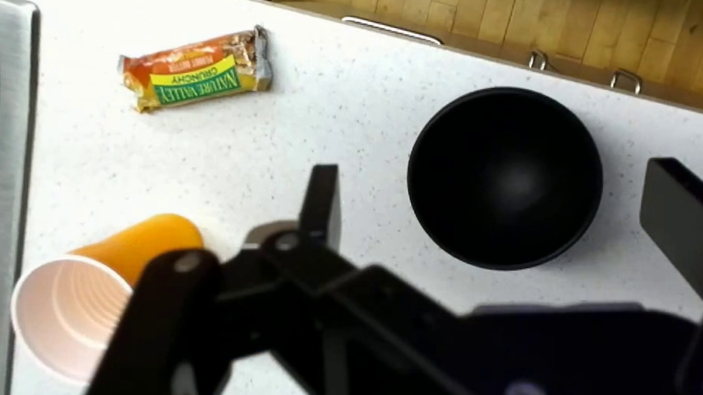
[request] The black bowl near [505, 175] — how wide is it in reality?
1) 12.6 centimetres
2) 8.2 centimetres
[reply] 1) 12.6 centimetres
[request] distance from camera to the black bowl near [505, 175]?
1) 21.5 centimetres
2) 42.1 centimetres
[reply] 2) 42.1 centimetres
